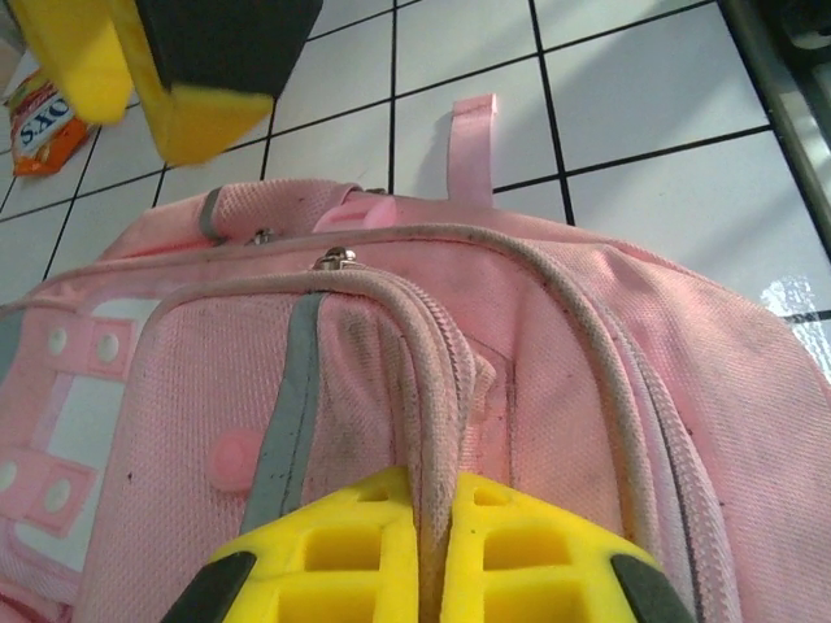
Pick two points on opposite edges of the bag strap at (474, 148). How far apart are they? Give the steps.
Physical size ≈ 2.5 cm
Edges: (450, 148), (490, 149)
Size in pixels = √((490 − 450)² + (149 − 148)²) = 40 px
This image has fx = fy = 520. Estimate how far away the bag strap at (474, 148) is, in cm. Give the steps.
Distance = focal length × physical size / size in pixels = 520 × 2.5 / 40 = 32.5 cm
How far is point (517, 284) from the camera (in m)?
0.116
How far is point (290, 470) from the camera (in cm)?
10.1
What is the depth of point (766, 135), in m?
0.243
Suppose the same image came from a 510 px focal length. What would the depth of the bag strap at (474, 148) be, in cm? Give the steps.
Distance = focal length × physical size / size in pixels = 510 × 2.5 / 40 = 31.9 cm
